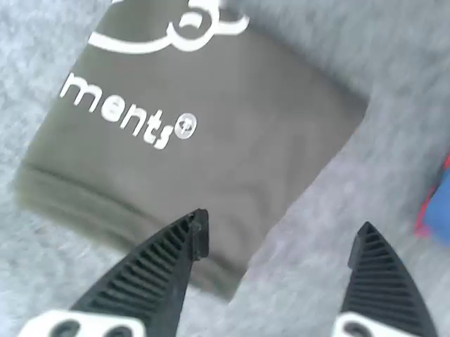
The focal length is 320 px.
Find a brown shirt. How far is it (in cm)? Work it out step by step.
Location: (197, 140)
Edge pixels: (69, 72), (293, 200)
Size in pixels = sqrt((293 - 69)^2 + (200 - 72)^2) = 258 px
Real size ≈ 16.9 cm
Depth = focal length * real size / size in pixels = 320 * 16.9 / 258 = 21.0 cm
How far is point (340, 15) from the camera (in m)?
0.185
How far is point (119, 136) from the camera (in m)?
0.212
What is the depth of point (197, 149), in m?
0.213
